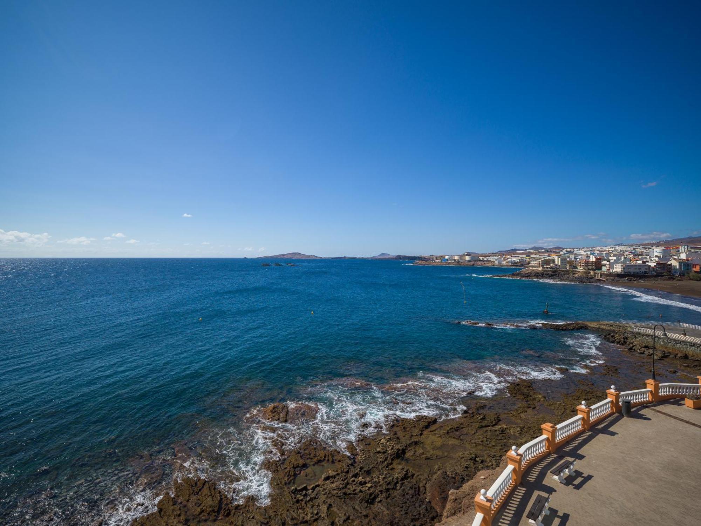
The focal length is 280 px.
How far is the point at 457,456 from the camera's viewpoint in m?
13.8

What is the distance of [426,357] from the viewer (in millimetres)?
27719

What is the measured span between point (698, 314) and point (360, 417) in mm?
60531

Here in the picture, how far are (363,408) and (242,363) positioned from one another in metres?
13.3

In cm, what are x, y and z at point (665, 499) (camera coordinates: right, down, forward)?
(1010, 757, 898)

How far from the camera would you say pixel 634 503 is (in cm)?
878

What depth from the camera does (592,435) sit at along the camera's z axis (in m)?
12.2

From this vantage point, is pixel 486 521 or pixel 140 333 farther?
pixel 140 333

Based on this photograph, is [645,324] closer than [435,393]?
No

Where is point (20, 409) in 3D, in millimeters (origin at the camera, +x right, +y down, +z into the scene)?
(-21438, 9494, 18219)

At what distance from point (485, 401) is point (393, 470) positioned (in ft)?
31.1

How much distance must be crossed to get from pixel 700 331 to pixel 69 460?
59.3 m

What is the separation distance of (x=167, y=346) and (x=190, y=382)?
10.2 m

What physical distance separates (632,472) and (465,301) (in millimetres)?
50983

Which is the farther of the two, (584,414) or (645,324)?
(645,324)

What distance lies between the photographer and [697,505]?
884 centimetres

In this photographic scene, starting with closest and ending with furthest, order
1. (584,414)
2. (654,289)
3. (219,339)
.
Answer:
(584,414) < (219,339) < (654,289)

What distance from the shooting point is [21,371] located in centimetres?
2331

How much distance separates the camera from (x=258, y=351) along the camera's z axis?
29109 millimetres

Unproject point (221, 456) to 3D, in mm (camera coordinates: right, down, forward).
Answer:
(-6642, 9985, 14445)

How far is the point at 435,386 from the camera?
21469 mm

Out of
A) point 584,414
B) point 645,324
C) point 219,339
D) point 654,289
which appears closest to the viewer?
point 584,414

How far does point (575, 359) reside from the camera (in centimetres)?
2731
